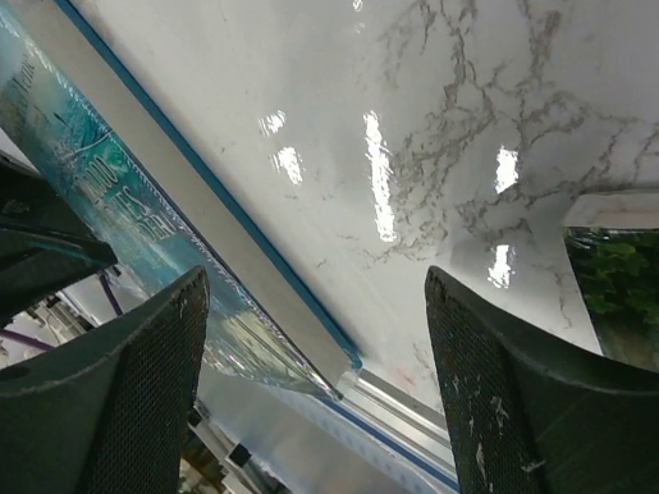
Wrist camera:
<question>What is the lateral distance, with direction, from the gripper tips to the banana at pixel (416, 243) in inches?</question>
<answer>Not in the image</answer>
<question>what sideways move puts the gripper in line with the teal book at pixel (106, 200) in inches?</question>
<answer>4.1 in to the left</answer>
